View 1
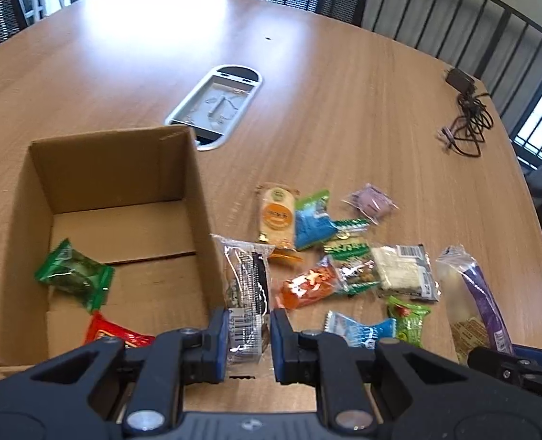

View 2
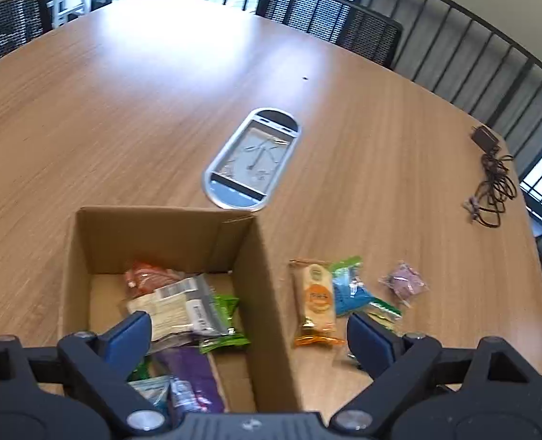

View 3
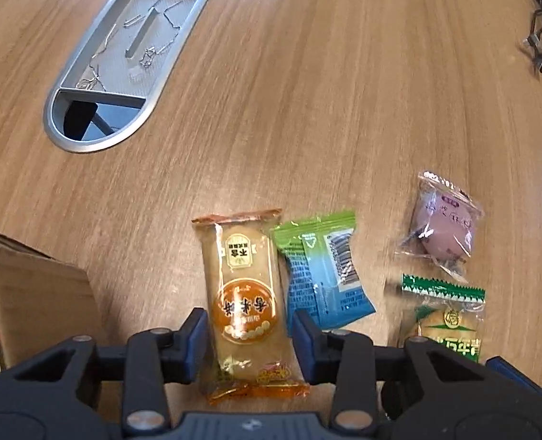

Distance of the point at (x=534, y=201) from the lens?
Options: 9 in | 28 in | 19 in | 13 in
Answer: 9 in
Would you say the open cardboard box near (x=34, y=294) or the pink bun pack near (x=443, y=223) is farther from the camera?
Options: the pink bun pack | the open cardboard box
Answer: the pink bun pack
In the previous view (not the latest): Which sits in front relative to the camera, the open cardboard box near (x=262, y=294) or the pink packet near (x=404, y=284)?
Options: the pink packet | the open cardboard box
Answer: the open cardboard box
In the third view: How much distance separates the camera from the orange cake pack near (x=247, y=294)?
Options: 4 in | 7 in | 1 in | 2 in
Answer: 7 in
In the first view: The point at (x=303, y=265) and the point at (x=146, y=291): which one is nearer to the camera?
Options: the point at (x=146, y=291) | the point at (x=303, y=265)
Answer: the point at (x=146, y=291)
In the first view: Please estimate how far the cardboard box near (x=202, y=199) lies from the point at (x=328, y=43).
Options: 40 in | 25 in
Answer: 25 in
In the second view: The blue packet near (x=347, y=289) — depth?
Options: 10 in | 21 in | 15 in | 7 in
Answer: 15 in
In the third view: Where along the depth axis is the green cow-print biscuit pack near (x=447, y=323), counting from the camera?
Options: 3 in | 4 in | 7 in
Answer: 7 in
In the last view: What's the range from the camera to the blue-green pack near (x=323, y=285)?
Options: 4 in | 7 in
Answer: 7 in
